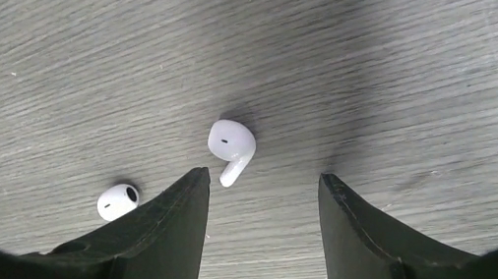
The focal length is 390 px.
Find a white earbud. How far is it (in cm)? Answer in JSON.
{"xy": [231, 139], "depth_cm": 14.4}
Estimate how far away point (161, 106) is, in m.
0.154
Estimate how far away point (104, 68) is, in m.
0.151
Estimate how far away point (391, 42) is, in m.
0.123
